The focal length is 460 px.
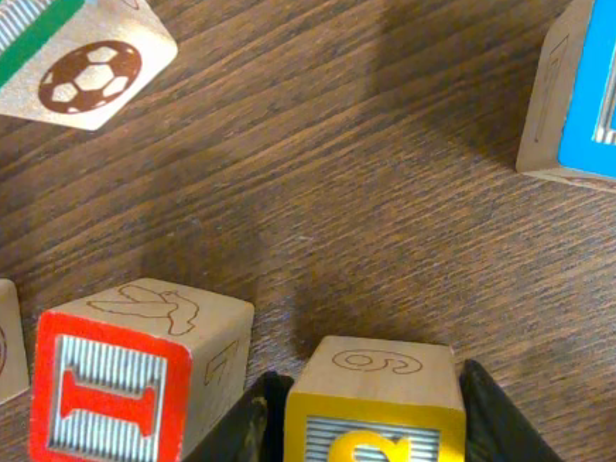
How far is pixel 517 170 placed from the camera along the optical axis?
9.5cm

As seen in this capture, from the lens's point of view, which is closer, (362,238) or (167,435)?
(167,435)

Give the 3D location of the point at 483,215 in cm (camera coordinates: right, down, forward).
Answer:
(3.9, -0.3, 9.8)

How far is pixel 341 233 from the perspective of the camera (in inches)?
4.21

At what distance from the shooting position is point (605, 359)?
0.094 m

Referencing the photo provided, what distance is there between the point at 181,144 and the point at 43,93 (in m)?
0.029

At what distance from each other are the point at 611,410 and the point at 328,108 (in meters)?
0.092

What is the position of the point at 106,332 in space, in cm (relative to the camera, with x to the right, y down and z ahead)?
(-3.6, 1.8, 8.5)

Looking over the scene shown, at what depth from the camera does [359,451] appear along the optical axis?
0.074 metres

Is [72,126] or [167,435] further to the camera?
[72,126]

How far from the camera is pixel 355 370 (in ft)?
0.281

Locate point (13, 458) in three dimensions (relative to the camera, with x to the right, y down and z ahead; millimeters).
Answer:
(-81, 63, 136)

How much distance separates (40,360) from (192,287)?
36mm

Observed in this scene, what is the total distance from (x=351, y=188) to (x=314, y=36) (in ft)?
0.117

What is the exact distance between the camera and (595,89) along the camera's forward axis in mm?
61

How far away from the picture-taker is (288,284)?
0.111m

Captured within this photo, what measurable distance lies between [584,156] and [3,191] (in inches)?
5.37

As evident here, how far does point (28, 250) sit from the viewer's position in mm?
128

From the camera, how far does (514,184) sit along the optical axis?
96 mm

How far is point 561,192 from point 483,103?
0.026 m
